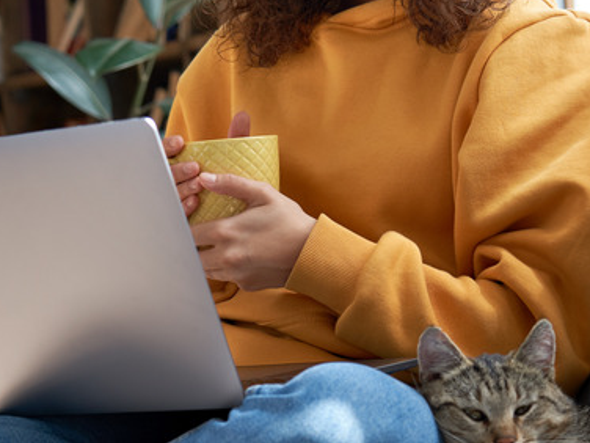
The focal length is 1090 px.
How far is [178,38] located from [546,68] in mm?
1968

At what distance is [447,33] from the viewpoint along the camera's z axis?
4.51ft

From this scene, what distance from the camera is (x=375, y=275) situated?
1208mm

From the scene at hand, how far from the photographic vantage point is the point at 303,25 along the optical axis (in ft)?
5.10

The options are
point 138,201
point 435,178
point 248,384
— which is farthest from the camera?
point 435,178

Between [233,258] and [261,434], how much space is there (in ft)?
0.90

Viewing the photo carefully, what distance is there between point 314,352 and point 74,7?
230 centimetres

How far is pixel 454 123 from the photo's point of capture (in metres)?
1.35

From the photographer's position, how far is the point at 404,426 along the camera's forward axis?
1.07 m

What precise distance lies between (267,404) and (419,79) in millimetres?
584

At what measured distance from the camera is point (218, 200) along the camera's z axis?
46.0 inches

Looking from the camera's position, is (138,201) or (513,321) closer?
(138,201)

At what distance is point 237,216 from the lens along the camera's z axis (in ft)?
3.89

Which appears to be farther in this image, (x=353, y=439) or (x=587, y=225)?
(x=587, y=225)

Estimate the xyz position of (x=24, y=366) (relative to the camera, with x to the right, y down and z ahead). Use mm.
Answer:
(-265, 142, 1068)

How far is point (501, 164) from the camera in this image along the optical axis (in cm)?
126

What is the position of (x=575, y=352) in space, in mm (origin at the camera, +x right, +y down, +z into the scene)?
(328, 153, 1274)

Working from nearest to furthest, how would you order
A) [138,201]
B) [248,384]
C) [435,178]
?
[138,201], [248,384], [435,178]

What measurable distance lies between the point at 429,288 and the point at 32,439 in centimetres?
46

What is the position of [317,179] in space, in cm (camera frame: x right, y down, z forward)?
(3, -6, 144)

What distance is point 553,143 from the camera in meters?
1.29

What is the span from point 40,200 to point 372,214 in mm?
560

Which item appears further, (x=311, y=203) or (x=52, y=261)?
(x=311, y=203)
